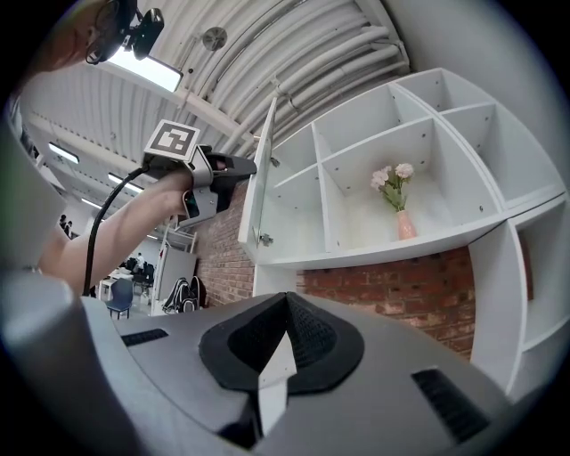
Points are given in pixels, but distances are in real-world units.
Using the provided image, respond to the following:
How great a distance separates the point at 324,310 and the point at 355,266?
1.756 ft

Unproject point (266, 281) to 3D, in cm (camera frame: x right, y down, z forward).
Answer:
(-7.2, 21.1, 49.1)

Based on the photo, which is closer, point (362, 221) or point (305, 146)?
point (362, 221)

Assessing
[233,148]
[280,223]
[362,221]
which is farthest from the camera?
[233,148]

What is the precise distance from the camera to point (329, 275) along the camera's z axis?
0.588 m

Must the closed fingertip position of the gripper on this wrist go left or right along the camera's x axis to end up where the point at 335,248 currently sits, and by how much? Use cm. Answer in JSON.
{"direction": "right", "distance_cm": 13.5}

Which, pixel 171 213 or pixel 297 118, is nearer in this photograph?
pixel 171 213

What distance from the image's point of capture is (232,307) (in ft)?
0.262

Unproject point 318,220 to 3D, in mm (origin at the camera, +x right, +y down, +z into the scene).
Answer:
(159, -31, 636)

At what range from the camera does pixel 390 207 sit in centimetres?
44.0

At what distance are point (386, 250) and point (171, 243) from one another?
11.719 ft

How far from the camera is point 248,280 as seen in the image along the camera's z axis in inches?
38.83

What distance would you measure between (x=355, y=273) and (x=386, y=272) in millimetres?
127

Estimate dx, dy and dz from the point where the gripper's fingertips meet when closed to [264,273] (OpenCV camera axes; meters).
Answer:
(-0.074, 0.126, 0.386)

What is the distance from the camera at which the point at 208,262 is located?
1696 mm

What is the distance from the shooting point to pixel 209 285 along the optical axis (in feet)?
4.832

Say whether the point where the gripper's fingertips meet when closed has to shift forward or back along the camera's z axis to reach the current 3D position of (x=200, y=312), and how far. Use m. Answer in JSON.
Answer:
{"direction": "back", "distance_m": 0.039}

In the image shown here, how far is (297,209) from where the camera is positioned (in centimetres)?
71.8

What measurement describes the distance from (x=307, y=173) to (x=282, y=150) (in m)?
0.338

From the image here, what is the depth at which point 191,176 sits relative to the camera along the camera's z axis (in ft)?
0.523

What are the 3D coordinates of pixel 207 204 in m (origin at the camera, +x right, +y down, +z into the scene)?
(-0.115, -0.034, 0.183)

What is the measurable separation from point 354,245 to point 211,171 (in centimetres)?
52.3

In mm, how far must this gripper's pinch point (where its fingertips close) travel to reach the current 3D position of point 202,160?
189

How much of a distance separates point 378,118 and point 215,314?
33.48 inches

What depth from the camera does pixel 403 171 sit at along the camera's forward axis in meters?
0.300

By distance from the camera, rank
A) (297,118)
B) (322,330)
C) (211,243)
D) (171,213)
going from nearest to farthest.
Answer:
(322,330)
(171,213)
(297,118)
(211,243)

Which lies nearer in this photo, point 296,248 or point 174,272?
point 296,248
